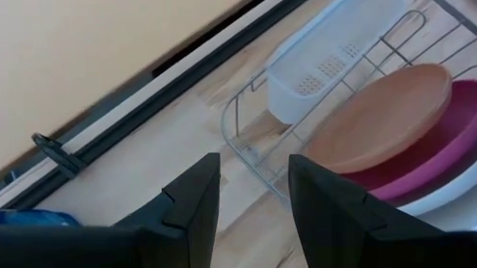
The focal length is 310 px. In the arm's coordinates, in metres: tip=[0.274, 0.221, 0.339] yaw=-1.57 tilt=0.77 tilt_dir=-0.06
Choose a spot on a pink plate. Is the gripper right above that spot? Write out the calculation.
Pink plate: pixel (409, 171)
Where the gripper would land: (221, 230)
Gap right in the image ≈ 0.172 m
Gap up in the image ≈ 0.043 m
Image right, in the arm's axes = (cos(yaw), sin(yaw)) = (cos(-1.57), sin(-1.57)) = (0.001, -1.000)
Image up, in the arm's axes = (-sin(yaw), cos(yaw)) = (1.000, 0.001)
Move = gap right × image right + gap up × image up = 0.172 × (0.001, -1.000) + 0.043 × (1.000, 0.001) = (0.043, -0.172) m
New position = tip + move = (0.274, 0.221) + (0.043, -0.172) = (0.317, 0.049) m
Length of the move = √(0.043² + (-0.172)²) = 0.177 m
Lined up (within 0.02 m)? 0.177 ≥ 0.02, so no
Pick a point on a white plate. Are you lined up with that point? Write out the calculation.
White plate: pixel (472, 168)
Where the gripper would land: (221, 230)
Gap right in the image ≈ 0.211 m
Gap up in the image ≈ 0.038 m
Image right, in the arm's axes = (cos(yaw), sin(yaw)) = (cos(-1.57), sin(-1.57)) = (0.001, -1.000)
Image up, in the arm's axes = (-sin(yaw), cos(yaw)) = (1.000, 0.001)
Move = gap right × image right + gap up × image up = 0.211 × (0.001, -1.000) + 0.038 × (1.000, 0.001) = (0.038, -0.211) m
New position = tip + move = (0.274, 0.221) + (0.038, -0.211) = (0.312, 0.010) m
Length of the move = √(0.038² + (-0.211)²) = 0.214 m
Lined up (within 0.02 m)? 0.214 ≥ 0.02, so no
